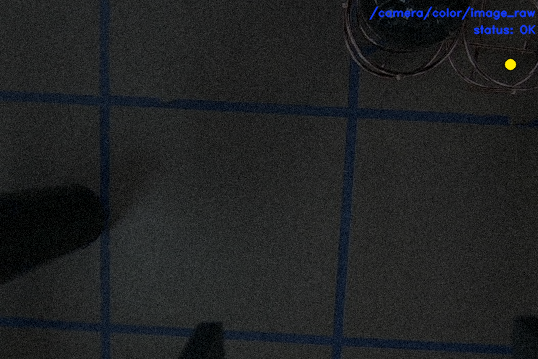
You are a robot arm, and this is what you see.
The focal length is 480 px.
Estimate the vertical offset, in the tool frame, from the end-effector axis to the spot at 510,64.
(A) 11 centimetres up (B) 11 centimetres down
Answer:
A
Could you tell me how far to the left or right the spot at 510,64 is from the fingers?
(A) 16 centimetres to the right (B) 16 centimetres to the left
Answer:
A
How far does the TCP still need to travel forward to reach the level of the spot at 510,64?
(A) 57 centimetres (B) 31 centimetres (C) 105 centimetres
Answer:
B
